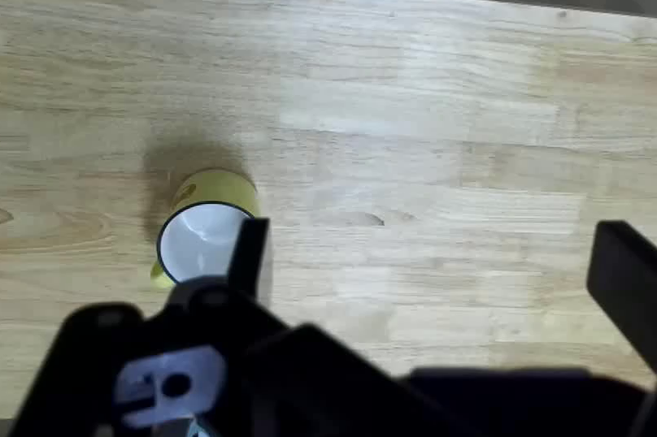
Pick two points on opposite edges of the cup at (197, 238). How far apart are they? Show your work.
Actual size ~ 11.9 cm
Edge pixels: (170, 286), (234, 173)
Size in pixels = sqrt((234 - 170)**2 + (286 - 173)**2) = 130 px
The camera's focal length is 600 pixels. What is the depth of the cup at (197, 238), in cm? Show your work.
Depth = focal length * actual size / size in pixels = 600 * 11.9 / 130 = 54.9 cm
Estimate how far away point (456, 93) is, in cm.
58.2
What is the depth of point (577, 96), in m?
0.598
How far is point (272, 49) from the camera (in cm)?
54.4
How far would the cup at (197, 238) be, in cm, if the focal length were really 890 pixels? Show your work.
Depth = focal length * actual size / size in pixels = 890 * 11.9 / 130 = 81.5 cm
